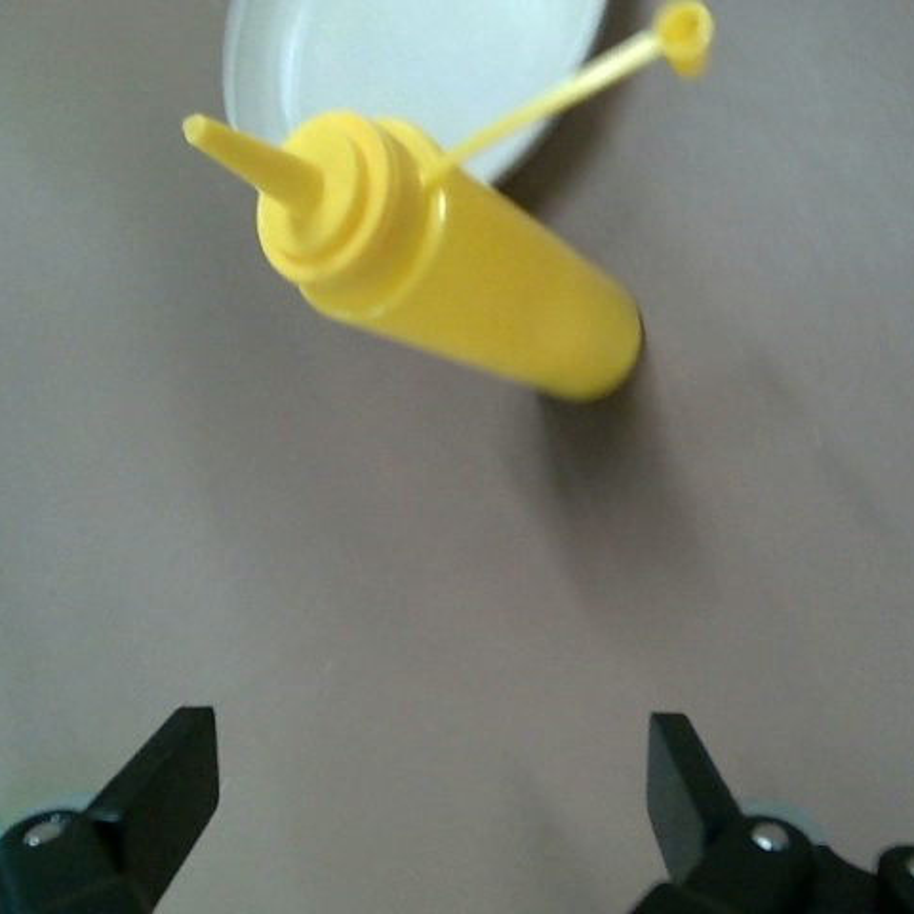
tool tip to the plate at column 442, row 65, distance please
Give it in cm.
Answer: About 28.0 centimeters.
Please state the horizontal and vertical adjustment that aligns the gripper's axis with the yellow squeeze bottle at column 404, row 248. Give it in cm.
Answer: 0.7 centimeters left, 10.5 centimeters up.
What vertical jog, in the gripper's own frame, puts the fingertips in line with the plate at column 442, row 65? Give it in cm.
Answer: 21.2 centimeters up.
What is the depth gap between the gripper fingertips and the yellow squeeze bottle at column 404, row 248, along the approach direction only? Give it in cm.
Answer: About 0.5 centimeters.
